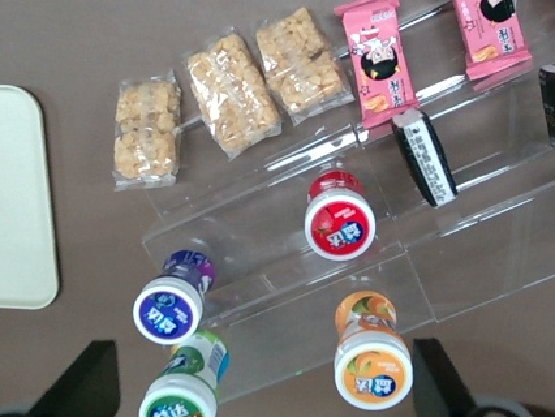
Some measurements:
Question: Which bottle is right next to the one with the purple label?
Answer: The bottle with the green label is right next to it.

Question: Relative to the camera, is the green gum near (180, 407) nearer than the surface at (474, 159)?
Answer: Yep.

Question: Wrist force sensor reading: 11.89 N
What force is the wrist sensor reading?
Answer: The wrist force sensor reads 11.89 N.

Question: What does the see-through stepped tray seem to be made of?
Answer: It seems to be made of clear plastic.

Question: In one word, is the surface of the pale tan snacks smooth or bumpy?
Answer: Bumpy

